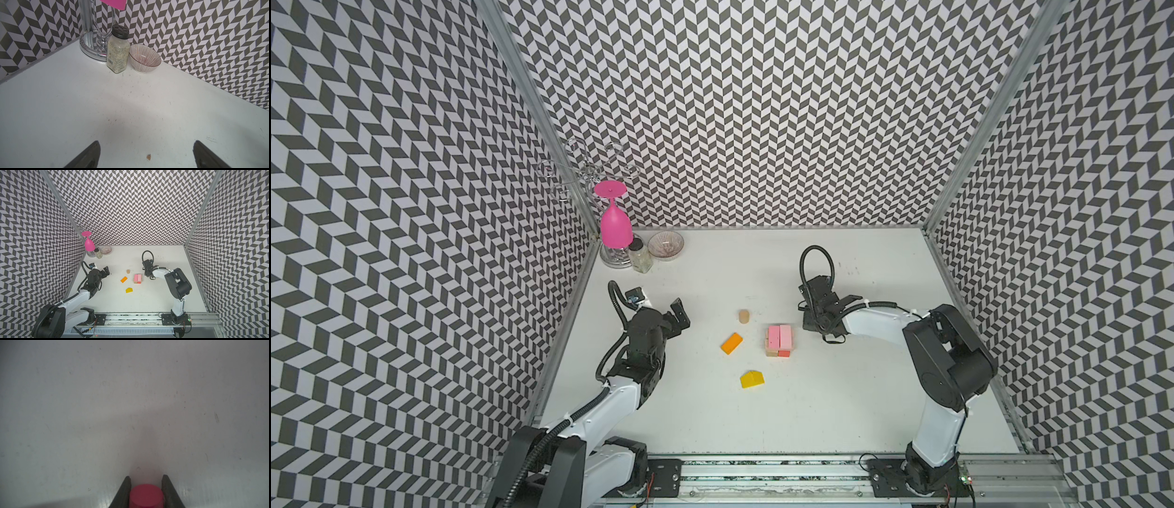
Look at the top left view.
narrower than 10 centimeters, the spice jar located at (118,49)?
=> yep
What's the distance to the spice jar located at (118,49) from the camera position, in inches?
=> Depth: 9.7 inches.
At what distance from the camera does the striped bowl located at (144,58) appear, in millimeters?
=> I'd say 364 millimeters.
